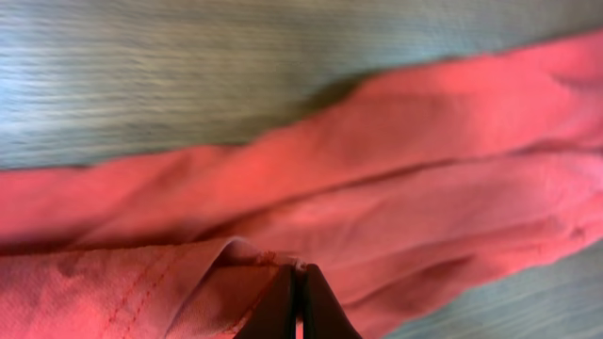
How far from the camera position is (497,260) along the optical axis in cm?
22.3

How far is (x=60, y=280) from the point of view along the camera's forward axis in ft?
0.363

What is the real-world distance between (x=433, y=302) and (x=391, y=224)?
8.1 centimetres

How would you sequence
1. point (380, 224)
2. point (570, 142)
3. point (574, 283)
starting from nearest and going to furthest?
1. point (380, 224)
2. point (570, 142)
3. point (574, 283)

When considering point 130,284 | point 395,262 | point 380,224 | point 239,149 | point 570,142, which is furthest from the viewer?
point 570,142

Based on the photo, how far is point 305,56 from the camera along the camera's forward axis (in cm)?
14.7

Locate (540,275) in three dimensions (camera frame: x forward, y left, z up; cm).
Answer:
(26.5, -20.9, -9.2)

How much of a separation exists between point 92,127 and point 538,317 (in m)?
0.377

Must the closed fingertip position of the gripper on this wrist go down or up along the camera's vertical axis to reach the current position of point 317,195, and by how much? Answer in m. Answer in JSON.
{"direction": "up", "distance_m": 0.022}

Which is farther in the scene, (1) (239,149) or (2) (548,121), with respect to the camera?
(2) (548,121)

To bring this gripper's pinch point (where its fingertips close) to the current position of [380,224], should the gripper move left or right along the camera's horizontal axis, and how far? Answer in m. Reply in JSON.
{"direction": "right", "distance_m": 0.043}

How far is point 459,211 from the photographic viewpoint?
0.182m

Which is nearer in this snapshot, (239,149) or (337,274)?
(239,149)

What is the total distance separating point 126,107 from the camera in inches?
4.98

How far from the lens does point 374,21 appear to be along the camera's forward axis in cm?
15.5

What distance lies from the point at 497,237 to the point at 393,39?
0.503 ft

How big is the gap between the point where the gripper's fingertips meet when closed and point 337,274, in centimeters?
7.9

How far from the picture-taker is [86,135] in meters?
0.124

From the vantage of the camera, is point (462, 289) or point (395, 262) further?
point (462, 289)

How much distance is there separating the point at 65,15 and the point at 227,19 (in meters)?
0.059

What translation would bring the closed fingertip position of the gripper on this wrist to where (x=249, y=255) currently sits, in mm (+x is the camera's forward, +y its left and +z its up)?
(42, 23, -5)

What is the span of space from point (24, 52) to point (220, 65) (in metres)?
0.070

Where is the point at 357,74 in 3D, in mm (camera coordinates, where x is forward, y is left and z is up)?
(159, -29, 50)

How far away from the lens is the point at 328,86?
0.508ft

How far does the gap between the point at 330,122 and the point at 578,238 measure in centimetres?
25.2

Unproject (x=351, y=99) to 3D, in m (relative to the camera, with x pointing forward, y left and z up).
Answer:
(0.143, -0.023, 0.033)

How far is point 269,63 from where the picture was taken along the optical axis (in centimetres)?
14.2
